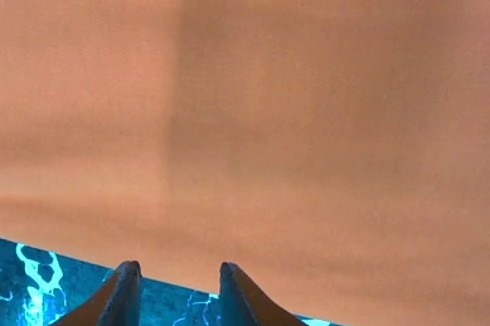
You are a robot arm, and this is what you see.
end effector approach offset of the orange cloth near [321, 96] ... 5.7 centimeters
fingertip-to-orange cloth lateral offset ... 5.0 centimeters to the right
